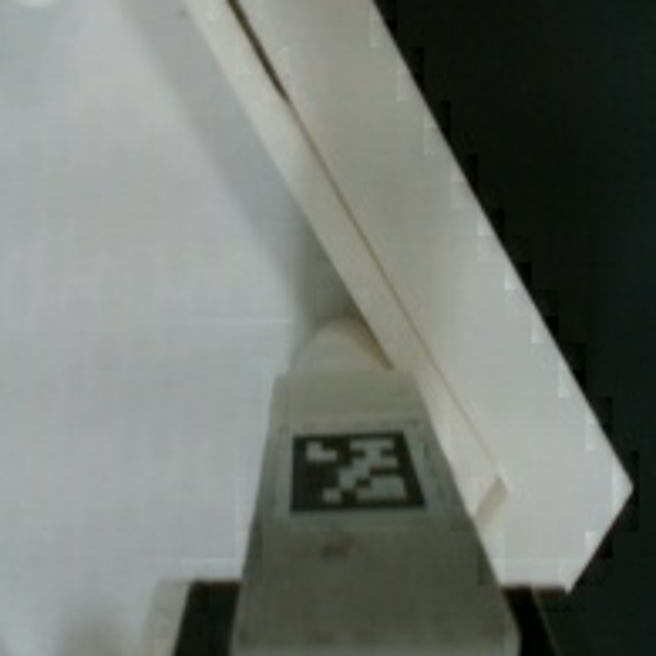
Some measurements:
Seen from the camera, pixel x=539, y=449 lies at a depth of 4.7in.
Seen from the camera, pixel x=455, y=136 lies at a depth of 5.4in.
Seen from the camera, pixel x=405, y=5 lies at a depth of 5.3in.
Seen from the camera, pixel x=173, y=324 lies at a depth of 5.7in.
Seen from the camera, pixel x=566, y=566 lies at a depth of 4.8in.
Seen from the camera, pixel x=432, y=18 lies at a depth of 5.3in.
